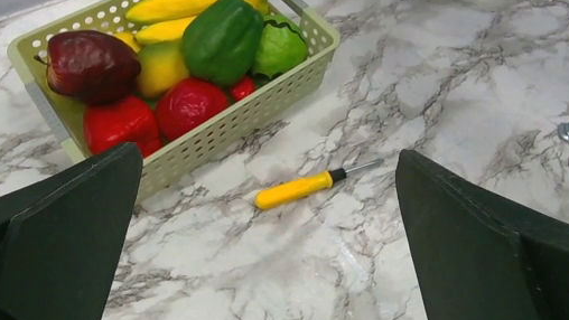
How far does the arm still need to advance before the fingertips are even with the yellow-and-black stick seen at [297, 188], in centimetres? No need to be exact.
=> About 14 centimetres.
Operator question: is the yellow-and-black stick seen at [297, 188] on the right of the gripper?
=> yes
